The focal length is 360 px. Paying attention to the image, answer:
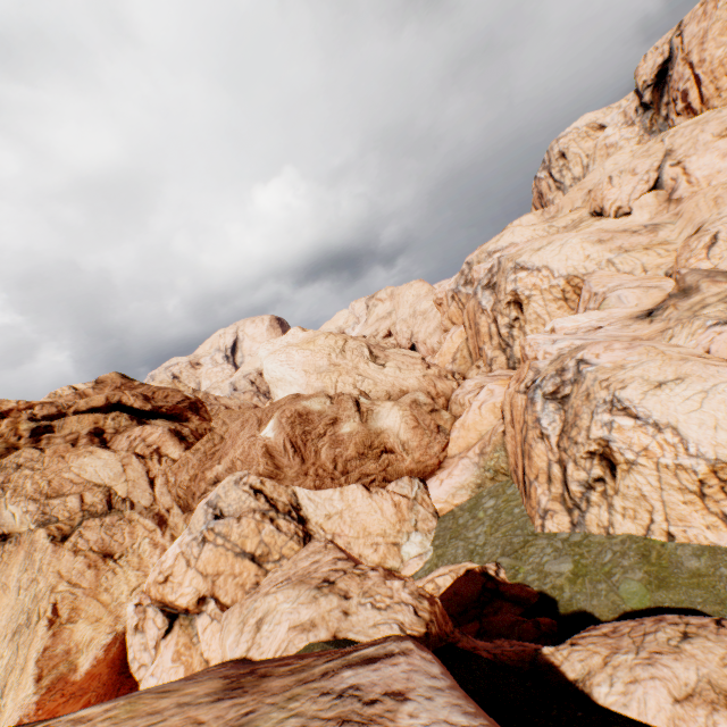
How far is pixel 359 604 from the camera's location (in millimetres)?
7039

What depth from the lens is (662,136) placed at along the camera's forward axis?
42.6 m

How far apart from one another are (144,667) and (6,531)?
564 inches

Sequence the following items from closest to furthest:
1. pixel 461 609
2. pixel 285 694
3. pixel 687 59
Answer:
pixel 285 694, pixel 461 609, pixel 687 59

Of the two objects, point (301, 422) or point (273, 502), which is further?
point (301, 422)

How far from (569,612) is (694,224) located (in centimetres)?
3344

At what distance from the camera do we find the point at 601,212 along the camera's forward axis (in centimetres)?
4653

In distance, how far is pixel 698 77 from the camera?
60.9 meters

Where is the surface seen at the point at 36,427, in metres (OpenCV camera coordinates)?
(-30.35, 5.96, 33.78)

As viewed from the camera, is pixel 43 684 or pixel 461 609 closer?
pixel 461 609

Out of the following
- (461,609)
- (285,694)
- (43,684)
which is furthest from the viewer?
(43,684)

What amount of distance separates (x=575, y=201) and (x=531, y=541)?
53.3m

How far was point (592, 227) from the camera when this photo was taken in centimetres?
4566

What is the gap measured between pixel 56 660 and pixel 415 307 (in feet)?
230

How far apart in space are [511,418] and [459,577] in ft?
37.3

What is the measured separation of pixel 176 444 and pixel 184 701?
3888 centimetres

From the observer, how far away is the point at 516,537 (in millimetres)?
20734

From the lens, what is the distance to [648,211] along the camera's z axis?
41.6 m

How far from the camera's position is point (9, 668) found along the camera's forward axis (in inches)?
858

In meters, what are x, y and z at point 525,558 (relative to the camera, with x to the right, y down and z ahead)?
(8.34, 10.04, 18.73)

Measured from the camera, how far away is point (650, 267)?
30.8 m

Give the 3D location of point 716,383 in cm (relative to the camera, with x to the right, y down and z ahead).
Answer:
(1427, 80, 1470)

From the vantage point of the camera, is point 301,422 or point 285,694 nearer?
point 285,694
